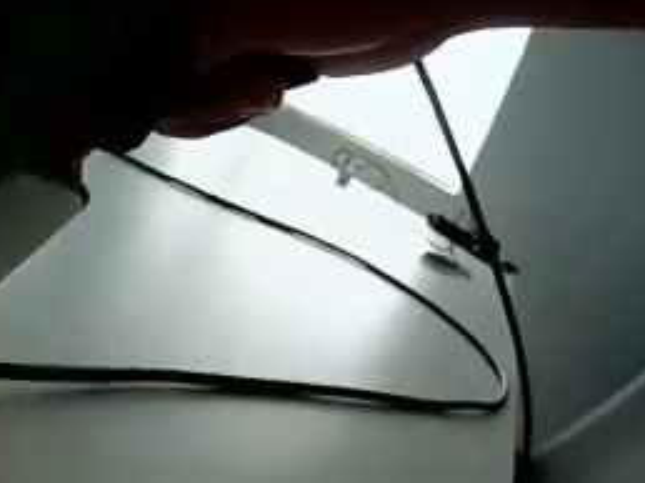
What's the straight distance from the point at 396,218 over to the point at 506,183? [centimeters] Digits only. 115.3
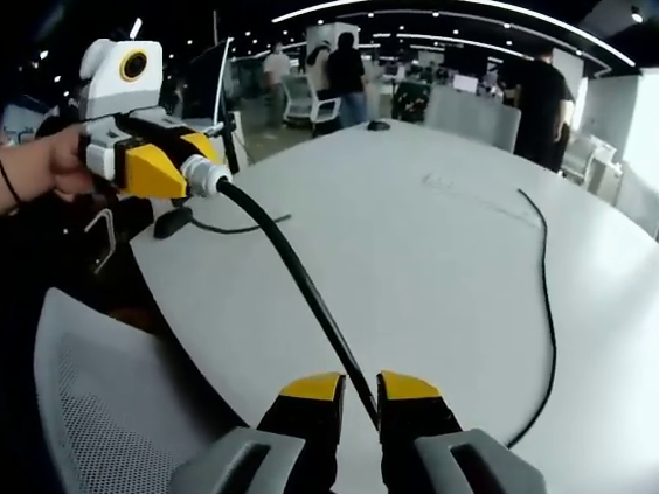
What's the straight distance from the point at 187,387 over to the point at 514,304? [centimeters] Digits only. 44.2
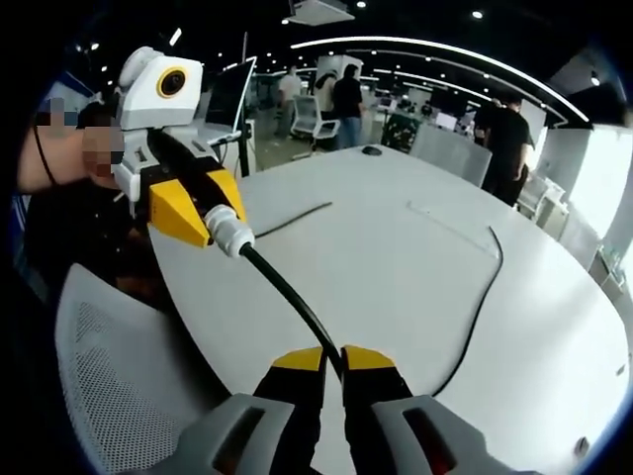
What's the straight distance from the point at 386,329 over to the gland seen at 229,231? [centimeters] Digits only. 25.3
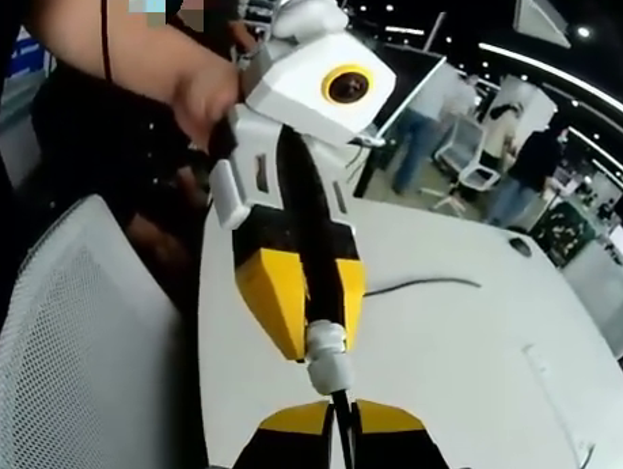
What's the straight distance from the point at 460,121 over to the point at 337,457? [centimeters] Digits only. 285.4
